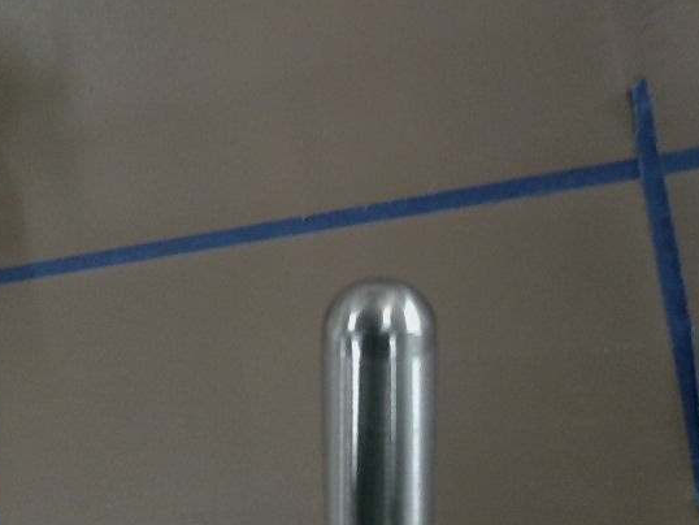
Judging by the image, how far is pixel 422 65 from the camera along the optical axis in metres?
0.303

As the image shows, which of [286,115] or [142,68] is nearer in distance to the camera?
[286,115]

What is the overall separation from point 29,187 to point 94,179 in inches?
1.82

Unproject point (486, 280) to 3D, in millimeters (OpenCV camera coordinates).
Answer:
(66, 9, 294)

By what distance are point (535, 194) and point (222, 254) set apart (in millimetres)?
165

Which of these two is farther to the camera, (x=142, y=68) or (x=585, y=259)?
(x=142, y=68)

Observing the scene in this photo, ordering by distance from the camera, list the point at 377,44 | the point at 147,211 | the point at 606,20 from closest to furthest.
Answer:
1. the point at 606,20
2. the point at 377,44
3. the point at 147,211

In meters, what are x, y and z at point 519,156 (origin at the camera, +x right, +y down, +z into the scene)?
(0.081, -0.050, 0.291)

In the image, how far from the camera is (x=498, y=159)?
29.3 centimetres

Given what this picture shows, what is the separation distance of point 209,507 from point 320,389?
9.5 cm

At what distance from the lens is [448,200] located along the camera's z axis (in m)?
0.299

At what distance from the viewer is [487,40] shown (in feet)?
0.968

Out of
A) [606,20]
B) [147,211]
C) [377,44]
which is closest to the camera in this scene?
[606,20]

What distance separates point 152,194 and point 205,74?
7.3 centimetres

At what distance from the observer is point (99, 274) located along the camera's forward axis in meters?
0.349

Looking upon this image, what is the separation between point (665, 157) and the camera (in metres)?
0.275

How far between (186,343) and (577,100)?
237 millimetres

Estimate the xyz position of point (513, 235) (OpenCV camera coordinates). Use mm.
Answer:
(78, -13, 291)

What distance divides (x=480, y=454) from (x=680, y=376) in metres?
0.097

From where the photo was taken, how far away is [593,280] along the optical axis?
28.2cm

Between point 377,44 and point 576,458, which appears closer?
point 576,458

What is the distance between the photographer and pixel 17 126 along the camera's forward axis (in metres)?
0.364

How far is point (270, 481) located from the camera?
0.323 meters
